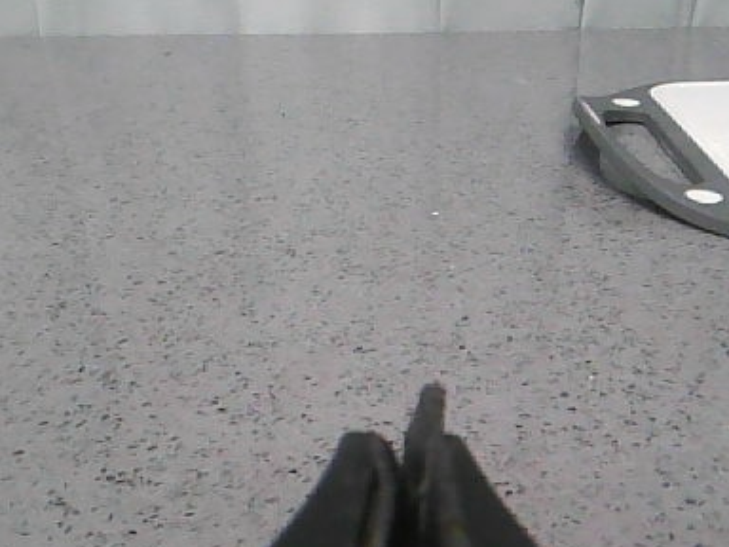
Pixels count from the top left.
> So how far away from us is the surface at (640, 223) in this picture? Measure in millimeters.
Maybe 391 millimetres.
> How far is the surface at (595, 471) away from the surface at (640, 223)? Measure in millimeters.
Roughly 177 millimetres in a straight line.
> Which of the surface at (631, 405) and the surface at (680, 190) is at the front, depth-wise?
The surface at (631, 405).
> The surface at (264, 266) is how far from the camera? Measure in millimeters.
About 361 millimetres from the camera.
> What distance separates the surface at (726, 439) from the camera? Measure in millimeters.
Estimated at 252 millimetres.
